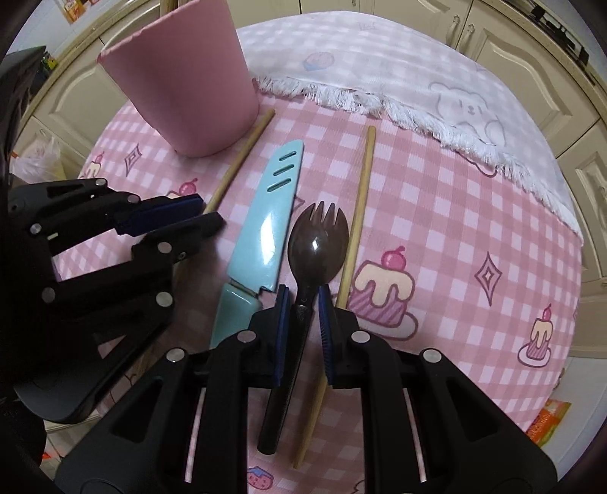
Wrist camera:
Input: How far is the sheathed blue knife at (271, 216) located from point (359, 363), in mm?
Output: 92 mm
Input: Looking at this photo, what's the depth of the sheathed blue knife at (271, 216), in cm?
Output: 13.4 cm
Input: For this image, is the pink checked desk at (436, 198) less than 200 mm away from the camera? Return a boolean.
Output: True
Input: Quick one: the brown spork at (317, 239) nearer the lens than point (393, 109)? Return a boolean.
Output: True
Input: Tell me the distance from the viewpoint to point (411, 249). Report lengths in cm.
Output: 12.8 cm
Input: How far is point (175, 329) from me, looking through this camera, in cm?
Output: 12.7 cm
